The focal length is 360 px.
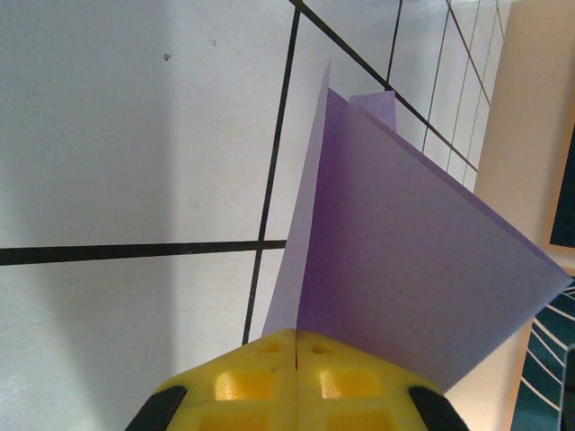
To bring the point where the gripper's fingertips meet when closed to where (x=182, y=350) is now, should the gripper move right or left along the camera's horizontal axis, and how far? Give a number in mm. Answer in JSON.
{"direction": "left", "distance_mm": 38}

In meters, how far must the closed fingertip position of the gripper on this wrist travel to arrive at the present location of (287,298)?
0.029

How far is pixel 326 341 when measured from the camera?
8.2 centimetres

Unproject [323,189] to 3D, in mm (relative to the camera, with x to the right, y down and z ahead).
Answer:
(13, -10, 121)

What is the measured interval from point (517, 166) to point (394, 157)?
0.573m

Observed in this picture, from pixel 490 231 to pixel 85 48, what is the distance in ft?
0.393

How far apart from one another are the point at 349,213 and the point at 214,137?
5.2 cm

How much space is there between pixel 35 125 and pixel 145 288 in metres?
0.054

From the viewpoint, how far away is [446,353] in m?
0.112

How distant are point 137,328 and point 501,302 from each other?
0.365ft

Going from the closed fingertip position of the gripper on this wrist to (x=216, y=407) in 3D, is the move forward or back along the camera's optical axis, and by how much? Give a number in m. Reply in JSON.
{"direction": "back", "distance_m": 0.035}

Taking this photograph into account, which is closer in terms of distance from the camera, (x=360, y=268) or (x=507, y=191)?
(x=360, y=268)

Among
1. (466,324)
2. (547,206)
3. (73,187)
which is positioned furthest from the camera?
(547,206)

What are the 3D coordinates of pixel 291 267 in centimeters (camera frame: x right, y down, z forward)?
(0.2, 1.7, 12.4)

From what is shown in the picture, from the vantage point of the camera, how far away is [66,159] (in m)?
0.085

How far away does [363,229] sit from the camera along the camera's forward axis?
0.118 m

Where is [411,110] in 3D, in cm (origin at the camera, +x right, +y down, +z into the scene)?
(9.5, -8.1, 26.8)

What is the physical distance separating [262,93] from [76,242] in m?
0.083

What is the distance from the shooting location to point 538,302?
0.105 m

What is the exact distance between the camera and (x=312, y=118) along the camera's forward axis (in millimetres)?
165

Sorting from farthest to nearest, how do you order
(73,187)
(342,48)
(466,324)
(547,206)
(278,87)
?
1. (547,206)
2. (342,48)
3. (278,87)
4. (466,324)
5. (73,187)

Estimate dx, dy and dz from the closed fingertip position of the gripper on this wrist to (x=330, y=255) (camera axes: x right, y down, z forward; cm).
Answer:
(1.4, -2.1, 2.7)

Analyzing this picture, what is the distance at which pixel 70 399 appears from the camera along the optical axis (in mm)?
96

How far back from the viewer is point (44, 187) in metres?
0.083

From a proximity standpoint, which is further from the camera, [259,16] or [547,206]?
[547,206]

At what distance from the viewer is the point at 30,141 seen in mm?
79

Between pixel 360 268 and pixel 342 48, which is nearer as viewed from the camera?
pixel 360 268
